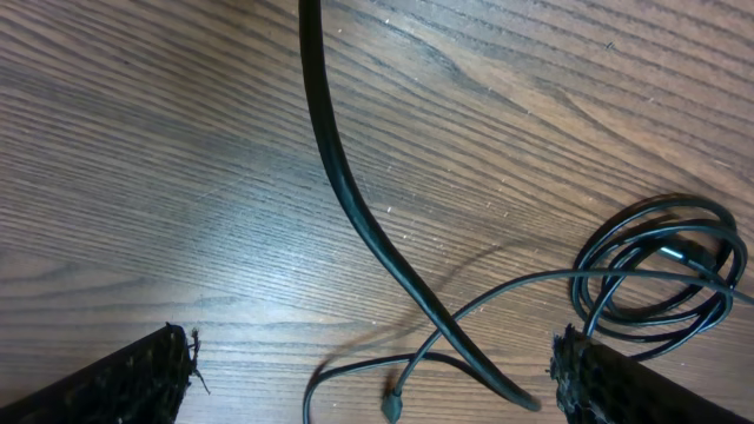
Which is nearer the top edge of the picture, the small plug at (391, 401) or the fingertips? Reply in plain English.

The fingertips are closer to the top edge than the small plug at (391, 401).

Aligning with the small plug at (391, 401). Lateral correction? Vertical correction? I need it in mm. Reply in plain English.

10 millimetres right and 170 millimetres down, then it's aligned.

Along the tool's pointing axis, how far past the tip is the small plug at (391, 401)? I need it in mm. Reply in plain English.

Around 116 millimetres forward.

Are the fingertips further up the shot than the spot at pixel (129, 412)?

Yes.

